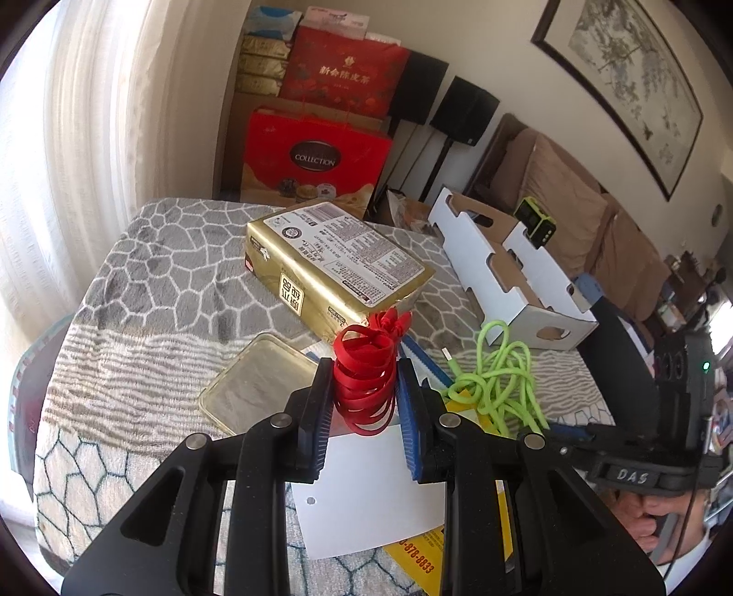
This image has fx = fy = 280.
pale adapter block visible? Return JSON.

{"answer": false}

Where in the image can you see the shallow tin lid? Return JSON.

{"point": [256, 385]}

